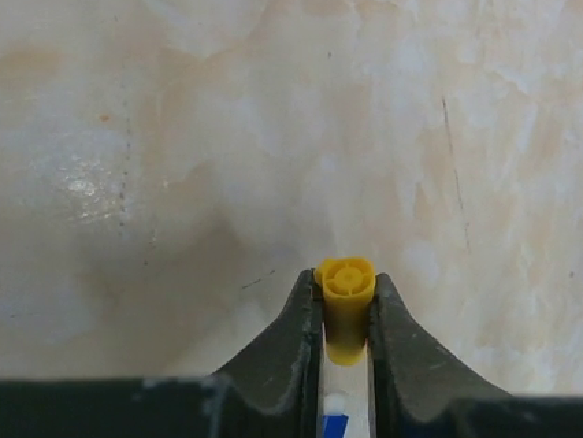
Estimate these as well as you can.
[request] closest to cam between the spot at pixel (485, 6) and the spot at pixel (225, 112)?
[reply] the spot at pixel (225, 112)
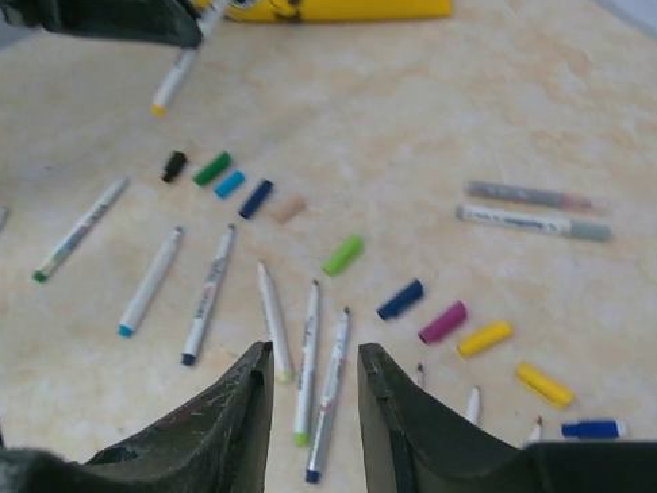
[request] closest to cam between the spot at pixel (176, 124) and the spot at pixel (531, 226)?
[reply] the spot at pixel (531, 226)
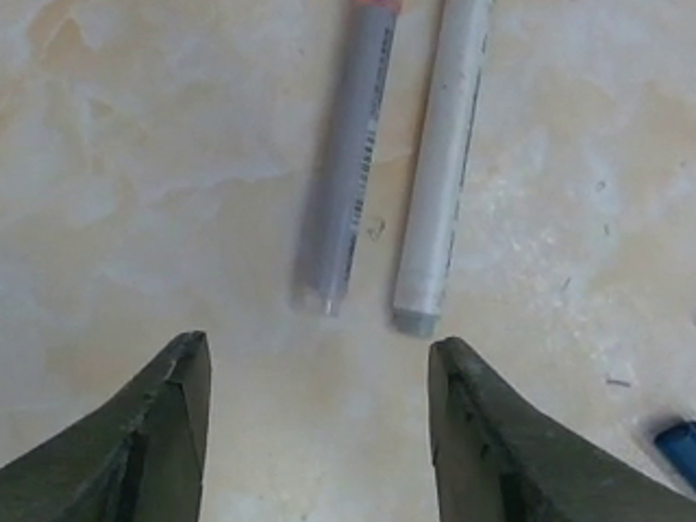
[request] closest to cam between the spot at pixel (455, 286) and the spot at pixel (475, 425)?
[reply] the spot at pixel (475, 425)
